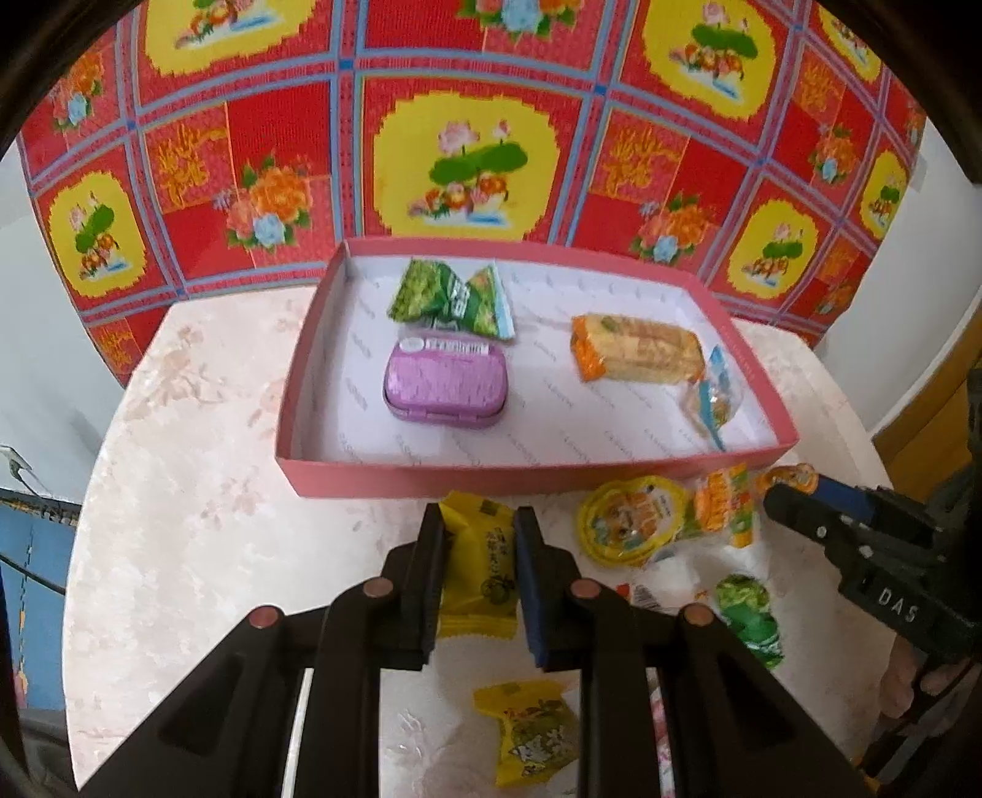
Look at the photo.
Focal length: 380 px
The purple tin at pixel column 452, row 380 is fixed in place. Closer to the camera or farther from it: which way does the yellow snack packet at pixel column 479, row 602 have to go to reach it?
farther

In this wrist-camera image, is the green packet at pixel column 431, row 294 closer to the camera than the yellow snack packet at pixel column 479, row 602 or farther from it?
farther

Assess: is the purple tin at pixel column 452, row 380 narrow enough for a finger spread of 5in? Write 1 for yes and 0 for no.
1

Toward the green packet at pixel column 431, row 294 in the image: is the yellow snack packet at pixel column 479, row 602 moved up or down?
up

